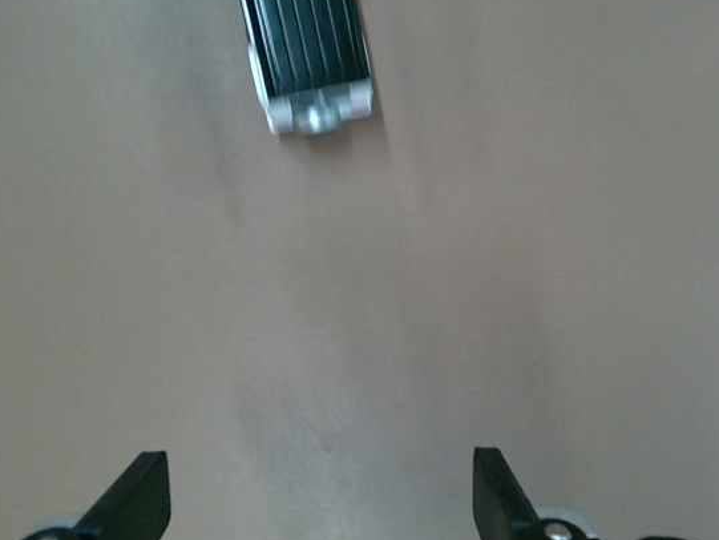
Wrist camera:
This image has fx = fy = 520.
Depth estimate for the spot at 475,260, please.
A. 39 cm B. 28 cm
Answer:
B
Work out how far the spot at 60,21 is from the camera's viewpoint.
A. 15 cm B. 23 cm C. 10 cm D. 36 cm
Answer:
B
need distance the spot at 584,68 to the spot at 475,260
A. 18 cm B. 11 cm
Answer:
B
How much distance lies between the spot at 286,464 and the spot at 97,293, point to point?
A. 14 cm B. 23 cm
Answer:
A
does the spot at 501,47 sit further than 50 cm away from the lens
A. Yes B. No
Answer:
B
From where the camera stands, is the spot at 286,464 or the spot at 69,154 closer?
A. the spot at 69,154 B. the spot at 286,464
Answer:
A
Looking at this photo, what's the depth of the spot at 97,293?
A. 72 cm B. 26 cm C. 36 cm D. 51 cm
Answer:
B
How far away does the spot at 584,68 sit from the point where this was shot?
A. 98 cm B. 26 cm C. 51 cm
Answer:
B
